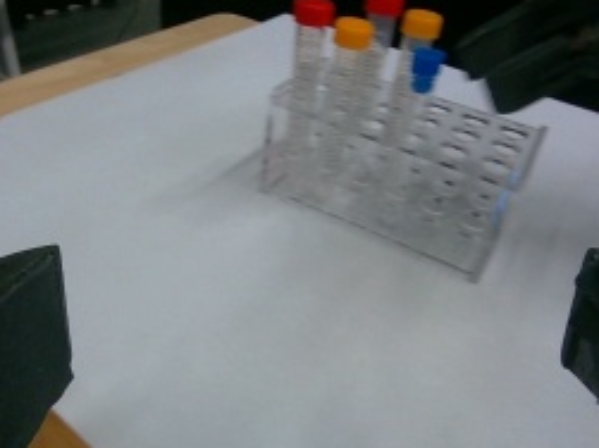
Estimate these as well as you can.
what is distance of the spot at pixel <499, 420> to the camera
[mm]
243mm.
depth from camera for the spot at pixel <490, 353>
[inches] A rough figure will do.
11in.
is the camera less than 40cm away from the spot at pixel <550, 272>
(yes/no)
Yes.
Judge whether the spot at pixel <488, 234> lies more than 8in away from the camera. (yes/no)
Yes.
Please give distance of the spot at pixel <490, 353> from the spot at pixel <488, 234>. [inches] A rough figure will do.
3in.
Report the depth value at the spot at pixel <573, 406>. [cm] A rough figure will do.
26cm.
